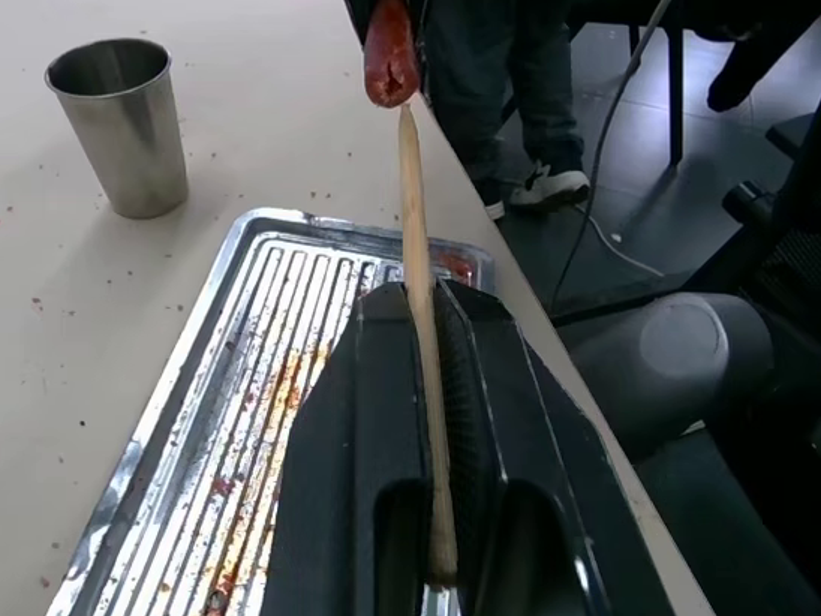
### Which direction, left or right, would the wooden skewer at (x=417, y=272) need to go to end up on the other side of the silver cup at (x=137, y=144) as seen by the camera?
Left

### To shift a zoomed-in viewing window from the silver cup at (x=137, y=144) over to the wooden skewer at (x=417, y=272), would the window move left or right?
Right

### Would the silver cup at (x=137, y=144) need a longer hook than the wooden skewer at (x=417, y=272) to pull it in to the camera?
Yes

